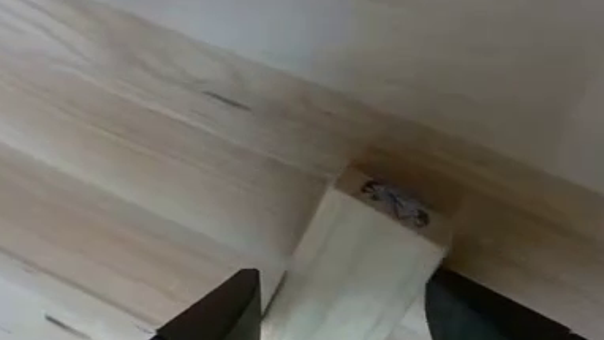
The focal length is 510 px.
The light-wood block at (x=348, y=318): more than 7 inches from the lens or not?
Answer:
nope
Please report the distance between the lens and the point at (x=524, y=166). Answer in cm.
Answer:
I'd say 9.5 centimeters.
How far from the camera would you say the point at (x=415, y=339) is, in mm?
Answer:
It's about 112 millimeters away.
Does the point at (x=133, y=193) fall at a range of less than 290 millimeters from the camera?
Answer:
yep
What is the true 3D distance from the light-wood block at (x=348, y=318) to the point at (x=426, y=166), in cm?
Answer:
Around 3.3 centimeters.
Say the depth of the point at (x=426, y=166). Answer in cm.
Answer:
Approximately 10.1 centimeters.
